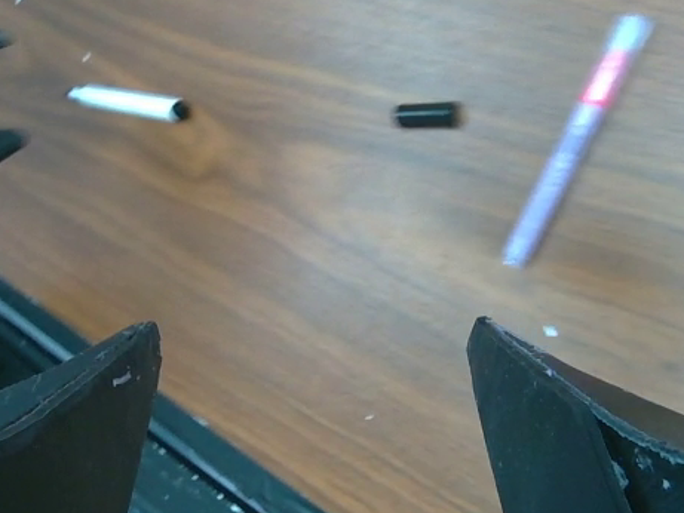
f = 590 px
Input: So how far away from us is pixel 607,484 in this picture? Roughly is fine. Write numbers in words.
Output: Eight centimetres.
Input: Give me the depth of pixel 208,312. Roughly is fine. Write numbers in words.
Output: Thirty-seven centimetres.
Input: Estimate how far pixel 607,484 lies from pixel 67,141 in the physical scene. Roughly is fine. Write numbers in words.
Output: Forty-three centimetres.
